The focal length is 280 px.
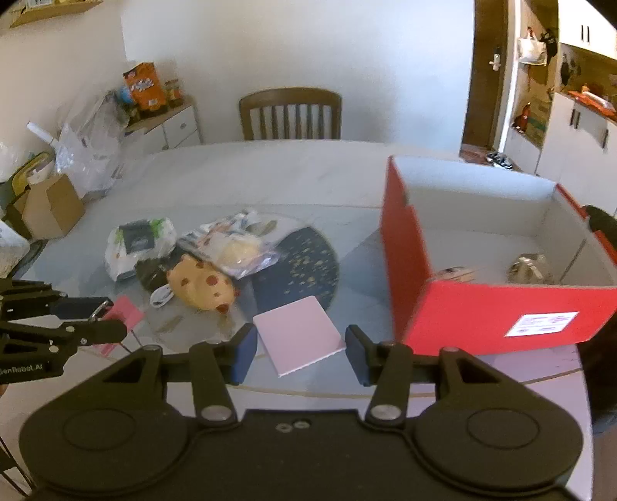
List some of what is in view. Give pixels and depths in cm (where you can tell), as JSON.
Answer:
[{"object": "cardboard box", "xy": [51, 207]}, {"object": "pale pink square card", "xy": [303, 333], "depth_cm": 14.5}, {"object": "spotted yellow plush toy", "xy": [199, 284], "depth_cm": 27.3}, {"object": "open red box", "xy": [481, 307], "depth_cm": 18.5}, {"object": "wooden chair", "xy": [290, 97], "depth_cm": 111.3}, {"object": "clip", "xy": [128, 312], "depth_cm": 19.8}]

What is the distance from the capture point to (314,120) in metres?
1.195

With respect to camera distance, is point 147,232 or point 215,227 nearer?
point 147,232

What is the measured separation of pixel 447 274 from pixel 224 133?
1325 millimetres

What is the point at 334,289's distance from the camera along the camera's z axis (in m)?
0.322

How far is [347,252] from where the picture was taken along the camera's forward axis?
1.196ft

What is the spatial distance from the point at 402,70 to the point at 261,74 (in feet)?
2.041

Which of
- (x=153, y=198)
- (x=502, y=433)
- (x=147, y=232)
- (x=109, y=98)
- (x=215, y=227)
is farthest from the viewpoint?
(x=109, y=98)

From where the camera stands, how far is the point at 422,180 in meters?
0.339

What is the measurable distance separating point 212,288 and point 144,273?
11.7cm

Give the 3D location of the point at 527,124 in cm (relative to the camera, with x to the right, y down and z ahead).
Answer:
(211.5, -130.7, 184.1)

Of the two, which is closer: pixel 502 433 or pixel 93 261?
pixel 502 433

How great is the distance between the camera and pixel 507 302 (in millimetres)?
178

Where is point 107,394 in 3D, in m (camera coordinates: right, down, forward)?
(-0.048, 0.032, 0.053)

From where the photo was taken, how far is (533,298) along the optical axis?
0.557 feet

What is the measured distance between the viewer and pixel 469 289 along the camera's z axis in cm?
17.3

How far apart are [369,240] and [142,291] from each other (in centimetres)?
30.8

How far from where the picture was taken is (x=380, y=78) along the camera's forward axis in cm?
103.3
